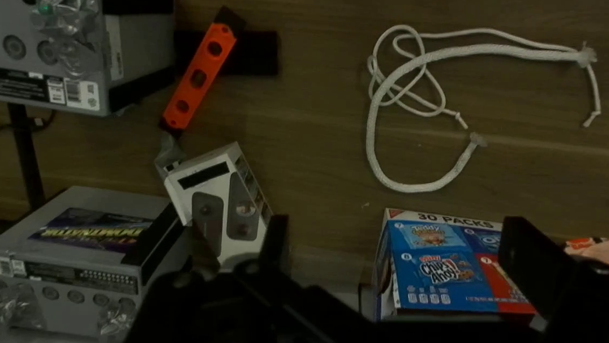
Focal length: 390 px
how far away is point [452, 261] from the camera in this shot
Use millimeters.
555 mm.
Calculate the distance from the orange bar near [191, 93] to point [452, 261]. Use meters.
0.47 m.
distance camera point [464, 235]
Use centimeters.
63 cm.
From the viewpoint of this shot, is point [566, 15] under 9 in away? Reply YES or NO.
NO.
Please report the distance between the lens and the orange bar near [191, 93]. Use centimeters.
62 cm.
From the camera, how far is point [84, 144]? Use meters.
0.71 m.
